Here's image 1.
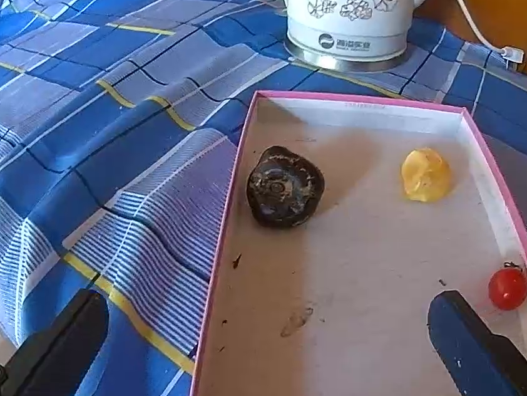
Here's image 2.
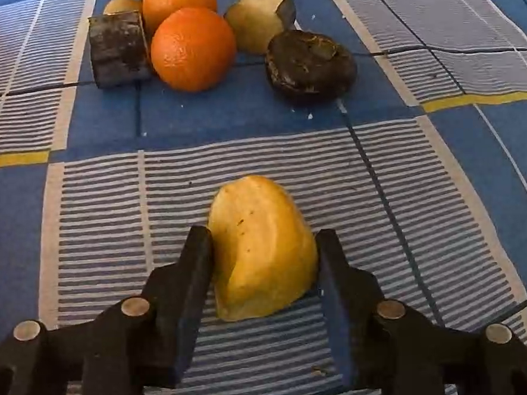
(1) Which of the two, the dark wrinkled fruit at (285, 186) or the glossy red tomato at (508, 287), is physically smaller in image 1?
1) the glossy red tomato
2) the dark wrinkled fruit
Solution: 1) the glossy red tomato
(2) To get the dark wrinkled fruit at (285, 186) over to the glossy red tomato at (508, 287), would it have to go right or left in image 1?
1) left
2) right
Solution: 2) right
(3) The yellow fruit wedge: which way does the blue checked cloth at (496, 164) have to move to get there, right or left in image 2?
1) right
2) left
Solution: 2) left
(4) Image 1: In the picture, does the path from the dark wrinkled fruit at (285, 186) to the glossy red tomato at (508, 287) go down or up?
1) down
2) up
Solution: 1) down
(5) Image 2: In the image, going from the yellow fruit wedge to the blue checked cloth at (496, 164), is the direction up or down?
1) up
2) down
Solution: 1) up
